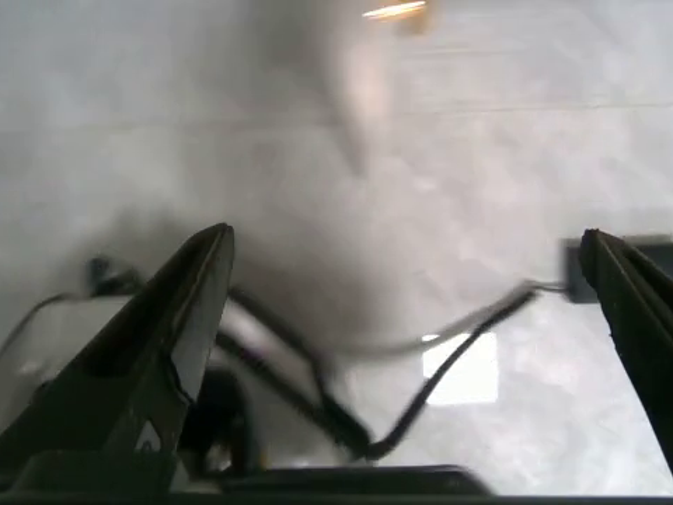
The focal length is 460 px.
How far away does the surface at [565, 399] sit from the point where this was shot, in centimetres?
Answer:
That's 77.8 centimetres.
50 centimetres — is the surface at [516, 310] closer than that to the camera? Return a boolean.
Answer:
False
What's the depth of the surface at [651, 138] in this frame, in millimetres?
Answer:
About 756 millimetres.
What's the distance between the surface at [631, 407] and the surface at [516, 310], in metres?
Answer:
I get 0.272 metres.
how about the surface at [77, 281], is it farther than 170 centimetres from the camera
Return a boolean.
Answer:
False
